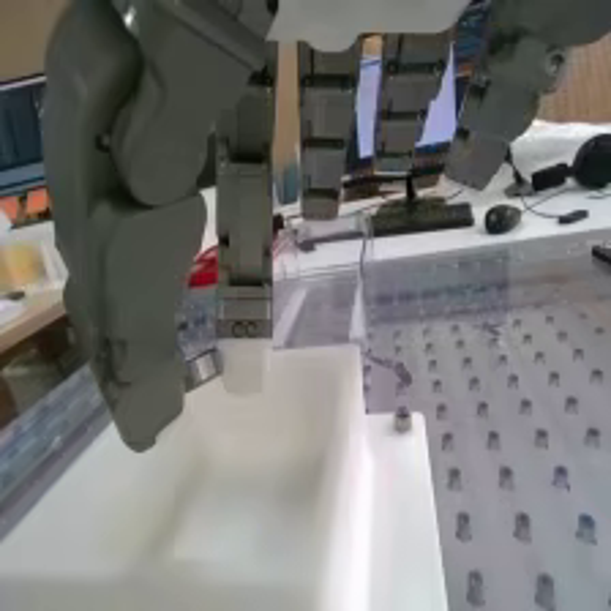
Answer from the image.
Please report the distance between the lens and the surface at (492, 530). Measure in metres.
0.16 metres.
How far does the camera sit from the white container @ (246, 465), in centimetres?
20 centimetres.
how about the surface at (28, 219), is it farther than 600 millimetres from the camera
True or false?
True.
